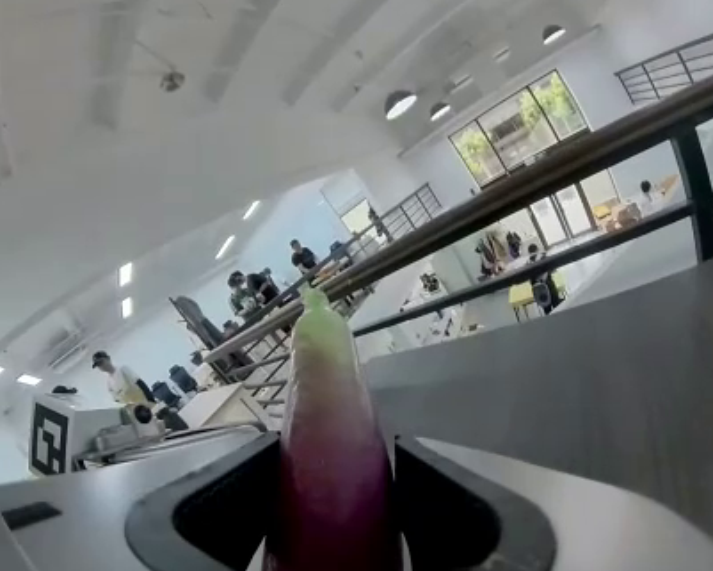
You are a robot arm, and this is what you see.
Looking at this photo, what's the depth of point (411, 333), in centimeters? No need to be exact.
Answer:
496
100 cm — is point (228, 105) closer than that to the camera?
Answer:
no
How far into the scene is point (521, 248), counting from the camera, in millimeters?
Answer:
7084
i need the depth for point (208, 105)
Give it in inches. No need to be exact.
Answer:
118
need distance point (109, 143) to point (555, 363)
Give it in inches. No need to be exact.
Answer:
145
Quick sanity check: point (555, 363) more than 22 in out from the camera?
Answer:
no
